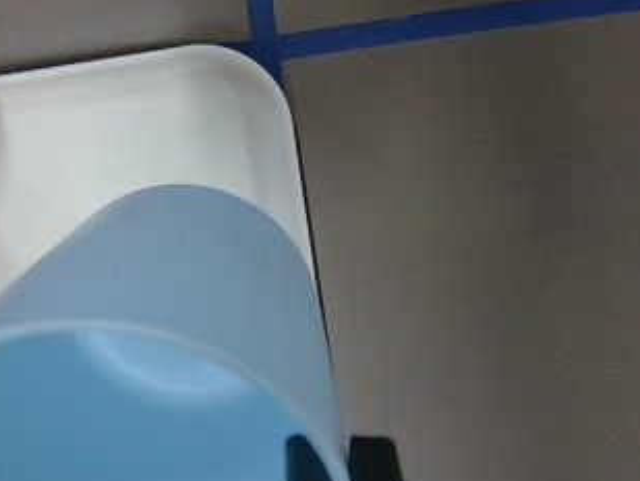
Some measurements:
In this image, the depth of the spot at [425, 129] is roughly 15.0 in.
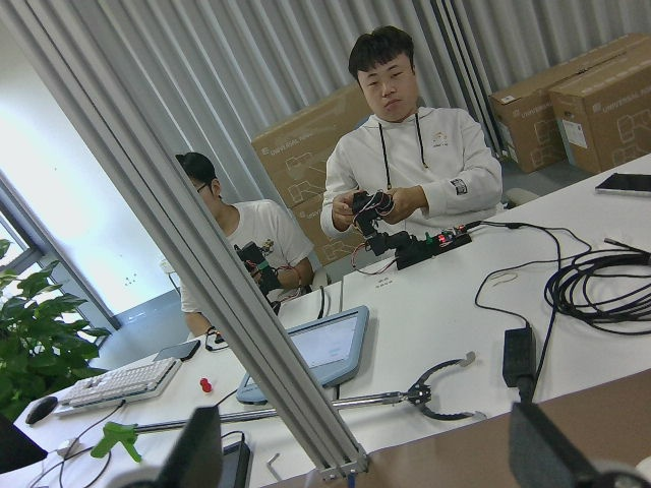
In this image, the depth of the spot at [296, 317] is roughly 48.7 in.
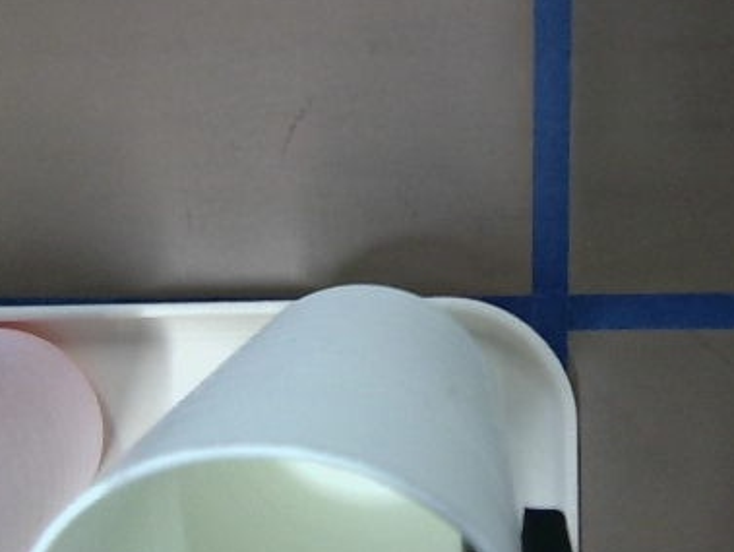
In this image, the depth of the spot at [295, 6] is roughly 9.5 in.
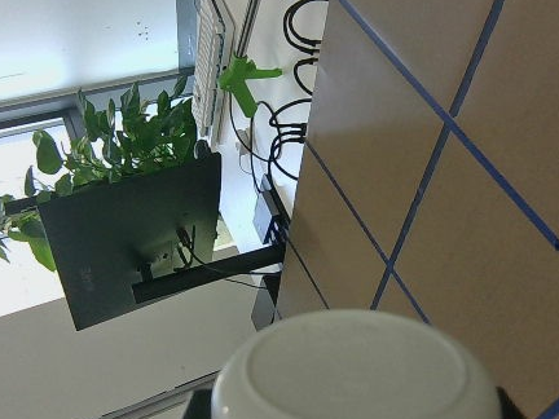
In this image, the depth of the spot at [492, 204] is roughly 21.0 in.
